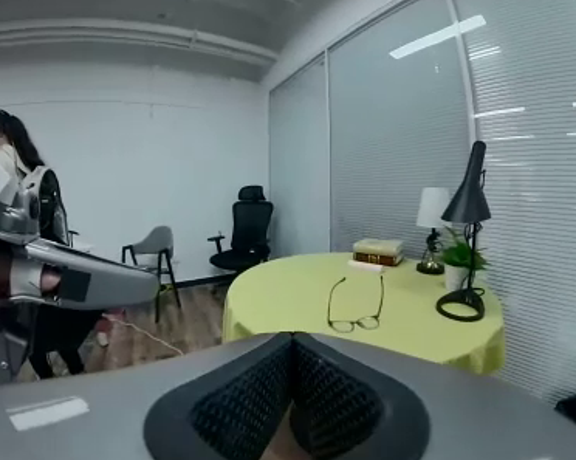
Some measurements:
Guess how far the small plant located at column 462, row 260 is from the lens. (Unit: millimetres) 686 mm
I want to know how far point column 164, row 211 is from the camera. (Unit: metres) 2.386 m
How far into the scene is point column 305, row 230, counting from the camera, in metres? 2.244 m
